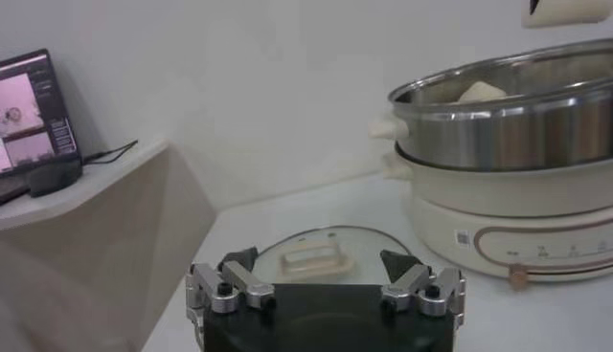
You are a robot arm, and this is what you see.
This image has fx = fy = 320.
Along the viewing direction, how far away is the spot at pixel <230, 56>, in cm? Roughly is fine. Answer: Maybe 67 cm.
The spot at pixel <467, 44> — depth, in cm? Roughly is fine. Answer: Roughly 65 cm.
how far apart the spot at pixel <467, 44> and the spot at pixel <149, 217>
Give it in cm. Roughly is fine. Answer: About 86 cm apart.
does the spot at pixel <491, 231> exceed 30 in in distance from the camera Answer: nope
